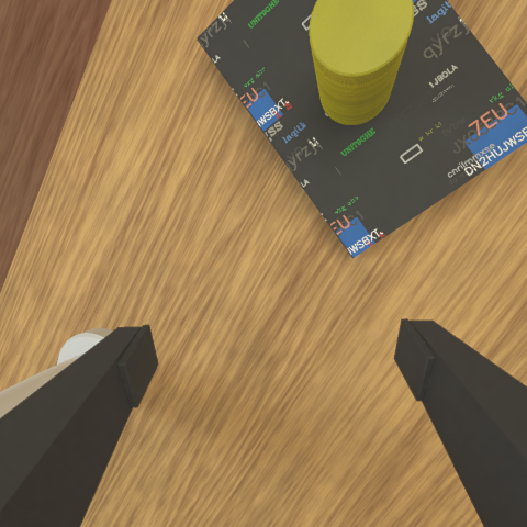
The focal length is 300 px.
> lateral offset of the cylinder from the gripper fingers?
0.044 m to the right.
> left or right for the book
Right.
> Which gripper-frame move puts the fingers right at the surface at (280,483)?
0.006 m to the right, 0.256 m down and 0.100 m forward.
> Where does the surface at (334,445) sit relative to the end effector, in its frame, along all three axes?
0.056 m to the right, 0.206 m down and 0.104 m forward.
